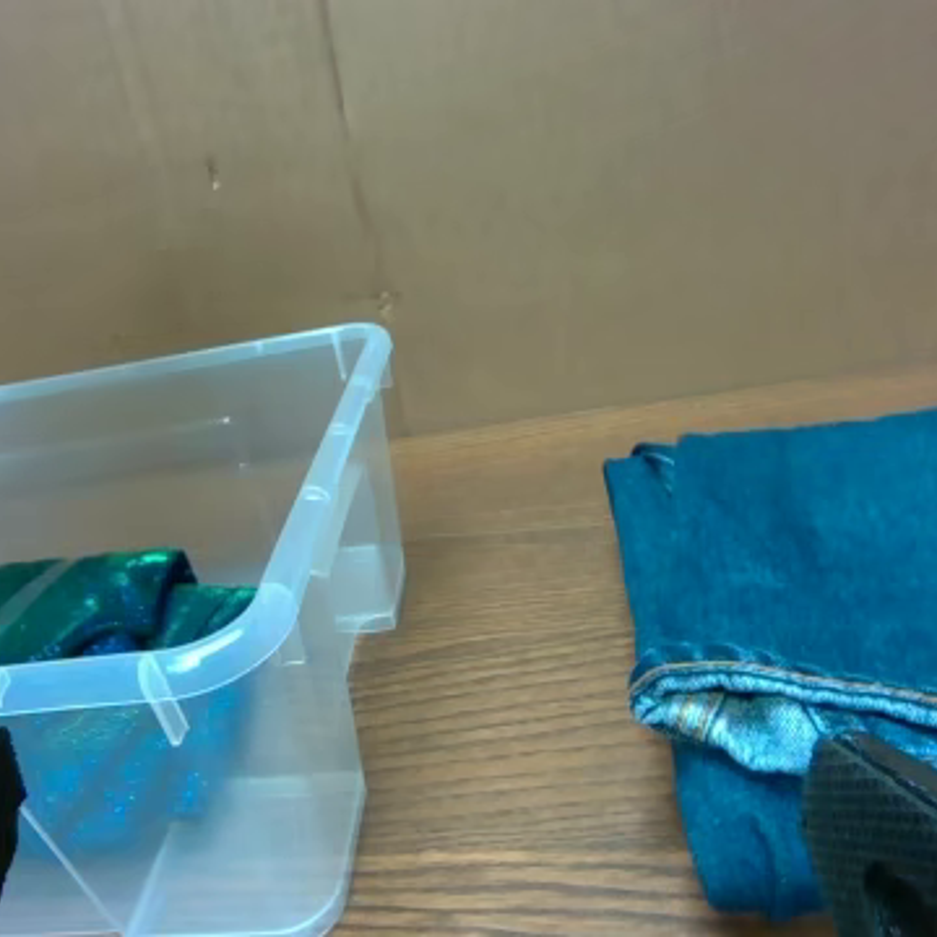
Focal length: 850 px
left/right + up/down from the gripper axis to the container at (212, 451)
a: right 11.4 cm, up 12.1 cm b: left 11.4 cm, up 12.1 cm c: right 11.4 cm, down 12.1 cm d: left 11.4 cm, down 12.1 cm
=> d: left 11.4 cm, down 12.1 cm
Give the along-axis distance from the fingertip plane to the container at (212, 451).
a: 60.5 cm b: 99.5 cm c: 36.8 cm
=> c: 36.8 cm
